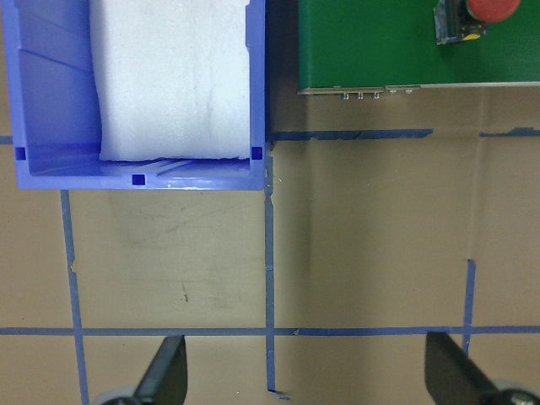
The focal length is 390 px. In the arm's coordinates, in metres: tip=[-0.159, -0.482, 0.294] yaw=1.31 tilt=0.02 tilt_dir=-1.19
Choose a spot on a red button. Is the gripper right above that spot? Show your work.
Red button: at (494, 14)
Where the gripper would land: (288, 221)
Error right in the picture ≈ 0.166 m
Error up in the picture ≈ 0.185 m
Picture right, in the arm's axes = (cos(yaw), sin(yaw)) = (cos(1.31), sin(1.31)) = (0.258, 0.966)
Picture up, in the arm's axes = (-sin(yaw), cos(yaw)) = (-0.966, 0.258)
Move = error right × picture right + error up × picture up = 0.166 × (0.258, 0.966) + 0.185 × (-0.966, 0.258) = (-0.136, 0.208) m
New position = tip + move = (-0.159, -0.482) + (-0.136, 0.208) = (-0.295, -0.274) m
Length of the move = √((-0.136)² + 0.208²) = 0.249 m
Lined up (within 0.02 m)? 0.249 ≥ 0.02, so no
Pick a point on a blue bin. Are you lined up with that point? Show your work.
Blue bin: at (53, 94)
Where the gripper would land: (288, 221)
Error right in the picture ≈ -0.208 m
Error up in the picture ≈ 0.135 m
Picture right, in the arm's axes = (cos(yaw), sin(yaw)) = (cos(1.31), sin(1.31)) = (0.258, 0.966)
Picture up, in the arm's axes = (-sin(yaw), cos(yaw)) = (-0.966, 0.258)
Move = error right × picture right + error up × picture up = -0.208 × (0.258, 0.966) + 0.135 × (-0.966, 0.258) = (-0.184, -0.166) m
New position = tip + move = (-0.159, -0.482) + (-0.184, -0.166) = (-0.343, -0.648) m
Length of the move = √((-0.184)² + (-0.166)²) = 0.248 m
Lined up (within 0.02 m)? 0.248 ≥ 0.02, so no
